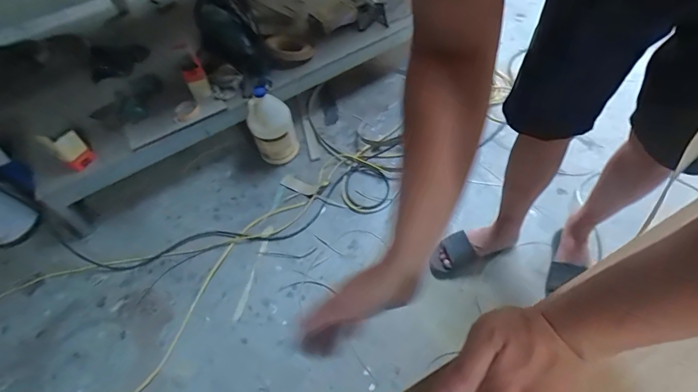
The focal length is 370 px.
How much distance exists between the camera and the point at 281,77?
55.00 inches

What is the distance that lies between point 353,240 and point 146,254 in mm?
666

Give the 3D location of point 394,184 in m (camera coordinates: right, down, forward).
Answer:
(0.158, -0.038, 1.295)

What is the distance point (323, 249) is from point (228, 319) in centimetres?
34.2

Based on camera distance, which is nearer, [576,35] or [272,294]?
[576,35]

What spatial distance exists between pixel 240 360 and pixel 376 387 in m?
0.37

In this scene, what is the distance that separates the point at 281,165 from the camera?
143.1cm

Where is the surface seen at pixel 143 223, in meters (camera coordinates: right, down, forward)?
(-0.674, 0.090, 1.221)

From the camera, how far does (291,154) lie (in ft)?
4.69

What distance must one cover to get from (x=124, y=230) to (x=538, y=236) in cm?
140.9

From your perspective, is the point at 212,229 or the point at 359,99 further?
the point at 359,99

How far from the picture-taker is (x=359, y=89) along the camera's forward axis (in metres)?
1.61

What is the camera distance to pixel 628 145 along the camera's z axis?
78.8cm

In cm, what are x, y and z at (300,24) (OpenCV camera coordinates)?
(-21.0, -74.3, 161.2)

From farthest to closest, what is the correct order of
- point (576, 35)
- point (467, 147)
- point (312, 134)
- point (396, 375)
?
point (312, 134), point (396, 375), point (576, 35), point (467, 147)

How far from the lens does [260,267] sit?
45.72 inches

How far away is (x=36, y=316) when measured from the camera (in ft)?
3.54

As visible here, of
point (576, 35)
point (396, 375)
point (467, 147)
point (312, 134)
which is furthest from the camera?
point (312, 134)

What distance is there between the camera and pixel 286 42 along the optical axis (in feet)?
5.00

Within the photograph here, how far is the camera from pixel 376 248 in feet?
3.83

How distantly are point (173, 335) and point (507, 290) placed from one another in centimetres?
95.3

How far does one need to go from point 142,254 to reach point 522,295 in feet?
3.82

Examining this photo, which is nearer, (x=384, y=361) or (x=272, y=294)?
(x=384, y=361)
